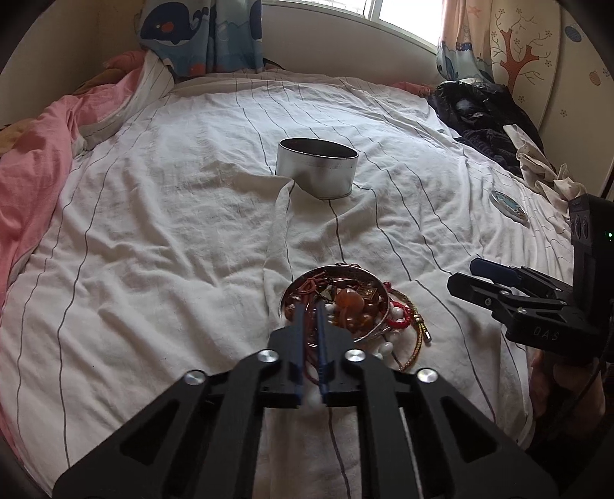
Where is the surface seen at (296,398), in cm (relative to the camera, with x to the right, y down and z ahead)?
(-0.3, 4.5, 6.2)

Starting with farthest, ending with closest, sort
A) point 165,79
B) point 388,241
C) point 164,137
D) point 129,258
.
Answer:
point 165,79 → point 164,137 → point 388,241 → point 129,258

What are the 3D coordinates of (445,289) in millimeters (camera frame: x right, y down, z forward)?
(117, 32, 171)

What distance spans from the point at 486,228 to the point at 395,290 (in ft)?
0.73

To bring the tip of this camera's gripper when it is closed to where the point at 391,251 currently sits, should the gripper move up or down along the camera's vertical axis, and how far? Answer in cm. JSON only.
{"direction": "up", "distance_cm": 3.3}

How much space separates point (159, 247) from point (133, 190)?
105mm

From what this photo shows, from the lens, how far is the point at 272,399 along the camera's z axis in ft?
0.20

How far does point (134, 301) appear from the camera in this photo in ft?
0.43

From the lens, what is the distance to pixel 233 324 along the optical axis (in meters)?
0.13

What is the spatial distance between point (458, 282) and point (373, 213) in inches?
4.71

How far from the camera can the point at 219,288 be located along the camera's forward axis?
0.15 meters

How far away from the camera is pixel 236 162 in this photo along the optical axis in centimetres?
27.0

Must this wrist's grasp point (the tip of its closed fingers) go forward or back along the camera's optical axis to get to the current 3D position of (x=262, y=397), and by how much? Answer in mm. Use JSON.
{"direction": "back", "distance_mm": 69}

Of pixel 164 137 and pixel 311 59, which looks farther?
pixel 311 59

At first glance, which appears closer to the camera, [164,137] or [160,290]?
[160,290]

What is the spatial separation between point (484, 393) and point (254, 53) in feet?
3.73

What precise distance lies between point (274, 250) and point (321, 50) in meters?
1.17

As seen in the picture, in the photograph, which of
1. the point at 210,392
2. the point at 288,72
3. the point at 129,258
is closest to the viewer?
the point at 210,392

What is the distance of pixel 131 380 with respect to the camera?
3.63 inches

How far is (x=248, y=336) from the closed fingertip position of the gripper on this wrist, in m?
0.04

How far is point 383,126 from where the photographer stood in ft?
1.88

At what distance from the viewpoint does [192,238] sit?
0.18 meters

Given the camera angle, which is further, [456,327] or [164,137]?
[164,137]

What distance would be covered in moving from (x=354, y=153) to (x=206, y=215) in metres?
0.19

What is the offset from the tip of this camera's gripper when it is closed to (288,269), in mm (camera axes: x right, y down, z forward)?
(-12, -21, 38)

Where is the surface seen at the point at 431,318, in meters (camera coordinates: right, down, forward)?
(0.090, 0.049, 0.147)

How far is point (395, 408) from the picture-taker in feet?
0.16
